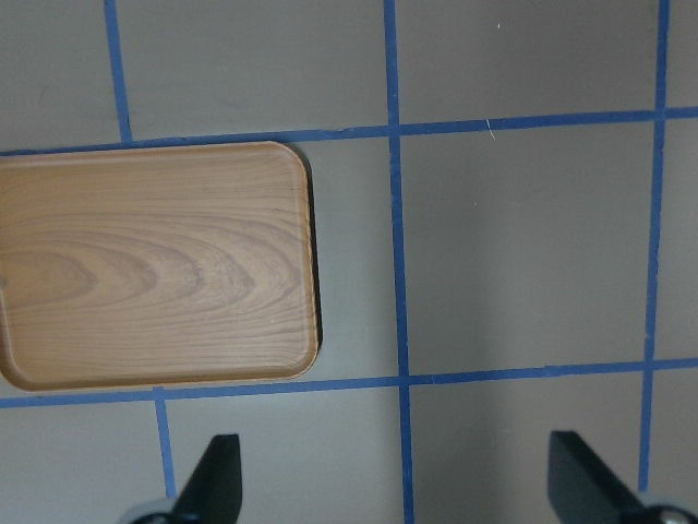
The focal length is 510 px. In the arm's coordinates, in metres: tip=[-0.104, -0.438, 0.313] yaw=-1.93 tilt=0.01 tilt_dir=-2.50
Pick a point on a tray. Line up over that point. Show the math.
Tray: pixel (156, 266)
Spot straight below the gripper: (363, 282)
Offset right in the image ≈ -0.196 m
Offset up in the image ≈ 0.021 m
Image right, in the arm's axes = (cos(yaw), sin(yaw)) = (cos(-1.93), sin(-1.93)) = (-0.352, -0.936)
Image up, in the arm's axes = (-sin(yaw), cos(yaw)) = (0.936, -0.352)
Move = offset right × image right + offset up × image up = -0.196 × (-0.352, -0.936) + 0.021 × (0.936, -0.352) = (0.089, 0.176) m
New position = tip + move = (-0.104, -0.438) + (0.089, 0.176) = (-0.015, -0.262) m
Length of the move = √(0.089² + 0.176²) = 0.197 m
Lined up before the move (within 0.02 m)? 0.197 ≥ 0.02, so no
